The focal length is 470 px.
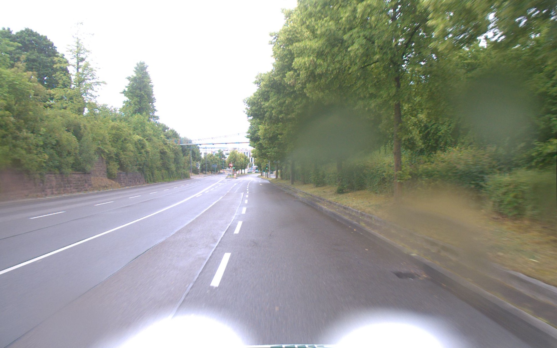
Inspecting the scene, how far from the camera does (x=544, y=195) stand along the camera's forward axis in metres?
8.28

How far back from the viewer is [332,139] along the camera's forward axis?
21.7 meters

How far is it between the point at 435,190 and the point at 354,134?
40.3 feet

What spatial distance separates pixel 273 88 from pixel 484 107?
1042cm

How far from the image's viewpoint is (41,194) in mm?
24221

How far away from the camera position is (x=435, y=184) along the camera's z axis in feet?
44.1

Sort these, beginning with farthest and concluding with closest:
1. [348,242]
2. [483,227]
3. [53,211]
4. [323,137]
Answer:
[323,137] > [53,211] > [348,242] > [483,227]

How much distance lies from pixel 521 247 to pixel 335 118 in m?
15.1

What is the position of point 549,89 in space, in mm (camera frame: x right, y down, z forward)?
(7908, -2326, 13923)

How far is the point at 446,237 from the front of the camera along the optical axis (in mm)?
8440

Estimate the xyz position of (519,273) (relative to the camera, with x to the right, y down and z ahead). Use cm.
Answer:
(288, 118, 572)

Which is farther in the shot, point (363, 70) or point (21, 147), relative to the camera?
point (21, 147)

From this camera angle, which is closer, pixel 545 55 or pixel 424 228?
pixel 545 55

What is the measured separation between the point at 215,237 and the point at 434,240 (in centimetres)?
516

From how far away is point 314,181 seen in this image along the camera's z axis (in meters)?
34.2

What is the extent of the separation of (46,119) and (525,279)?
2933 centimetres

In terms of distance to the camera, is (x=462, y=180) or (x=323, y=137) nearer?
(x=462, y=180)

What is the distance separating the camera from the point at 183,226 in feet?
44.0

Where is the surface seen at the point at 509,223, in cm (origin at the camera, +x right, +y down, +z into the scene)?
(425, 94, 881)

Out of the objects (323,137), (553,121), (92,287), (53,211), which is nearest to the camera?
(92,287)

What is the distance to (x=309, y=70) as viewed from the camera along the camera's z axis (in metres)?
13.2

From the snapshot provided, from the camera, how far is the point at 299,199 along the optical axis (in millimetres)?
26998

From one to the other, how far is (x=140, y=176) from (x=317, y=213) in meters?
34.9
